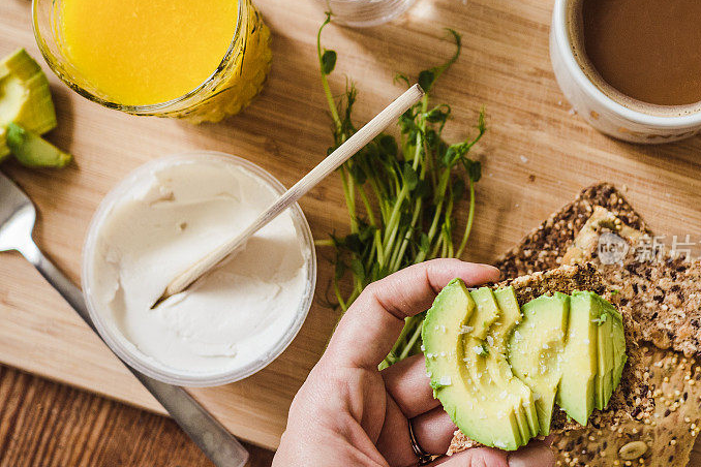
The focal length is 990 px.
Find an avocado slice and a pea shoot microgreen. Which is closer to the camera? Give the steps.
Avocado slice: at (463, 372), depth ≈ 36.7 cm
Pea shoot microgreen: at (400, 190), depth ≈ 44.5 cm
Depths: 36.7 < 44.5
Closer: avocado slice
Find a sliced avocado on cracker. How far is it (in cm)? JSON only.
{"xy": [521, 361], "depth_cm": 37.4}
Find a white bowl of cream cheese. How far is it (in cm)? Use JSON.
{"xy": [176, 241], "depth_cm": 45.6}
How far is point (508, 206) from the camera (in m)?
0.460
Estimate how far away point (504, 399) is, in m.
0.368
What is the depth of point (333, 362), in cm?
40.5
